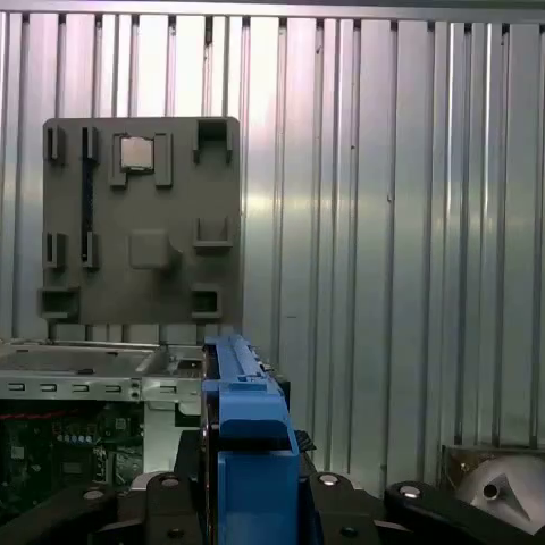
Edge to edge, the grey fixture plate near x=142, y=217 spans 20.7 cm.
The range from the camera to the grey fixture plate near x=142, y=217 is 47.3 cm.
